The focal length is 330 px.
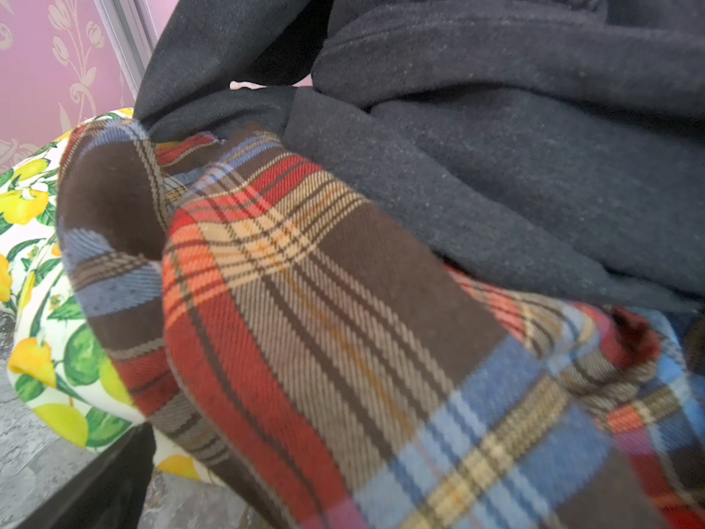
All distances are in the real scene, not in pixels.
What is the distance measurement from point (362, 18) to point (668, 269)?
0.117m

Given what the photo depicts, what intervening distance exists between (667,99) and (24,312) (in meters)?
0.215

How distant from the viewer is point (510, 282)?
9.2cm

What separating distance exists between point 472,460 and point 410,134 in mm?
85

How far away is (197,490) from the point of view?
5.33 inches

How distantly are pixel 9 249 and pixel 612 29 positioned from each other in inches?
9.87

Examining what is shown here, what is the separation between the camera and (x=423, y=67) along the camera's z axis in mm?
106

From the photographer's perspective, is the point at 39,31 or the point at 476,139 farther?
the point at 39,31

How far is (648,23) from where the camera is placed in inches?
4.03

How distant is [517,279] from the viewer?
9.2cm

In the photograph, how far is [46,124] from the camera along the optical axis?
0.881 ft

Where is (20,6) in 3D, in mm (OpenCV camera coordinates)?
(-278, -202, 236)

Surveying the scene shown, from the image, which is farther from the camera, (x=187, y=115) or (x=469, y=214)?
(x=187, y=115)

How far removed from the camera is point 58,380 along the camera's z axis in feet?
0.333

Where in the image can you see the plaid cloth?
(305, 320)

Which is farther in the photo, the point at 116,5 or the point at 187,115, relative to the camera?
the point at 116,5

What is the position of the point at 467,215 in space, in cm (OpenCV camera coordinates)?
(3.1, -1.3, 9.4)

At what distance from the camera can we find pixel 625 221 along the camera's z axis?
0.303 feet
